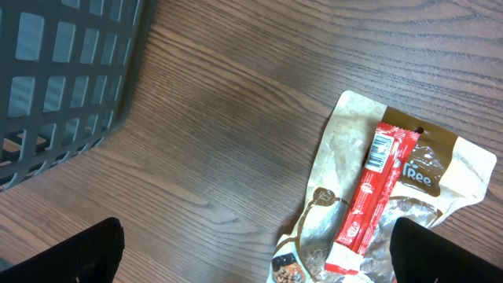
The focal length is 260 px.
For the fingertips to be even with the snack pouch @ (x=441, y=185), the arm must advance 119 mm.
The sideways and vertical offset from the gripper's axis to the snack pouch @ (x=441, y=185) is 173 mm to the right and 64 mm down.
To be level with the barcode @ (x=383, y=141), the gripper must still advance 127 mm.
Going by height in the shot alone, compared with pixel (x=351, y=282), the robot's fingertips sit higher.
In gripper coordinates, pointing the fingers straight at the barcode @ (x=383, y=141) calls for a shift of 114 mm to the right and 23 mm down.
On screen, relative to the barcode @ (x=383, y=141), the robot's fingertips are lower.
